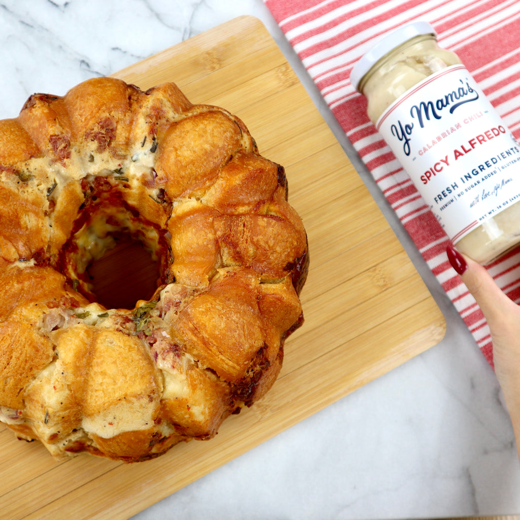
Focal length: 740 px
Give the true size of the white jar lid along its longest axis.
Roughly 7 centimeters.
Range to the white jar lid?
The white jar lid sits about 53 centimeters away.
